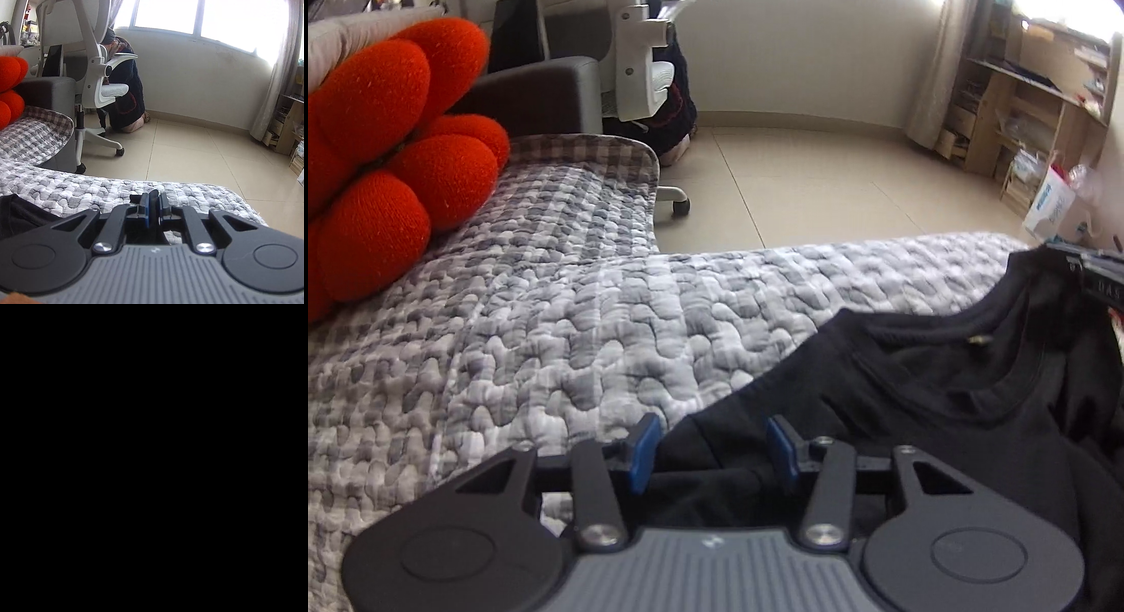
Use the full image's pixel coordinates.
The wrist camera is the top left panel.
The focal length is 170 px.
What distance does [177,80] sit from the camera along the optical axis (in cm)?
179.4

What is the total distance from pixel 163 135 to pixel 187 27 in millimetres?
1262

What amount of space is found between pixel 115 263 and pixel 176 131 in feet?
5.486

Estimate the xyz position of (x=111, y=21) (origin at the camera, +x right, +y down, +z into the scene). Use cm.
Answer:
(-42.6, -138.0, 141.6)

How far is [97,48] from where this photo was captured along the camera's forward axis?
0.630 meters

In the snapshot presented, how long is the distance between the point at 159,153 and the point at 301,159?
1.347m

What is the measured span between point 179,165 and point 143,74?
3.942ft

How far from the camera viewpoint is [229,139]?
1741 millimetres

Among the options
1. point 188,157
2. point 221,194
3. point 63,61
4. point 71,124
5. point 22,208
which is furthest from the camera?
point 188,157

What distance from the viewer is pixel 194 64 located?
66.89 inches

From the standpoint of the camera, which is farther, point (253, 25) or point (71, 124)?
point (253, 25)

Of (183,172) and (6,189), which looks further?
(183,172)

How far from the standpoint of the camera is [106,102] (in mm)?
802

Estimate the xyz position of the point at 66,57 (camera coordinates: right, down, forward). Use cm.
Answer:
(-39.7, -43.8, 65.1)

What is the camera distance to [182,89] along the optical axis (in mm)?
1831

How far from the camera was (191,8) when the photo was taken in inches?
56.08

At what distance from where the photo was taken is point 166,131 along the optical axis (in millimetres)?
1642
